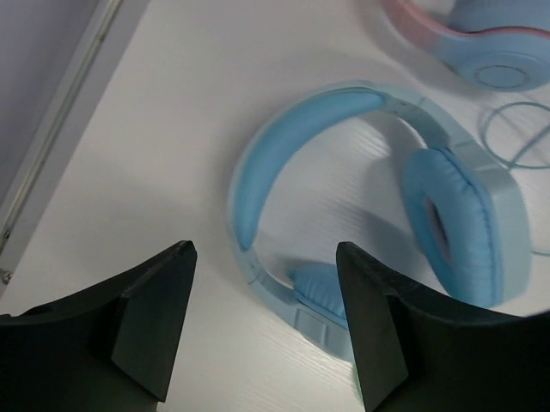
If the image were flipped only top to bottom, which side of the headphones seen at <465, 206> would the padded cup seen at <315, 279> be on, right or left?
left
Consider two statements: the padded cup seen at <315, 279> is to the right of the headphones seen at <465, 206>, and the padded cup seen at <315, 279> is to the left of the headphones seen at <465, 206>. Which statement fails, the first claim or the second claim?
the first claim
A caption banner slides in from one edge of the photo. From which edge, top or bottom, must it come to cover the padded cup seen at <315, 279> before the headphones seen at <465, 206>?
bottom
